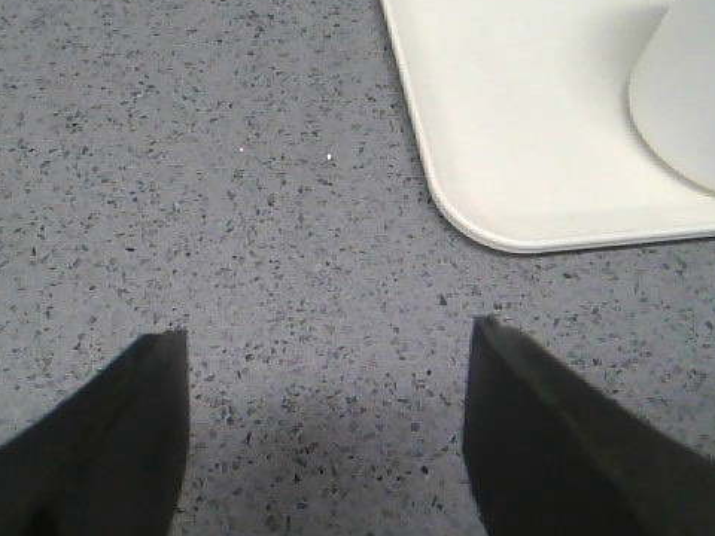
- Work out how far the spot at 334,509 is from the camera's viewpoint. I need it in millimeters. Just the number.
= 233
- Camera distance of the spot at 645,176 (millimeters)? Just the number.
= 307
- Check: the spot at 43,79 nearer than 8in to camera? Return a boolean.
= false
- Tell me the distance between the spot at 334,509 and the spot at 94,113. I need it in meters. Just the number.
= 0.179
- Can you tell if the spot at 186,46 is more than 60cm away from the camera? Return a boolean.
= false
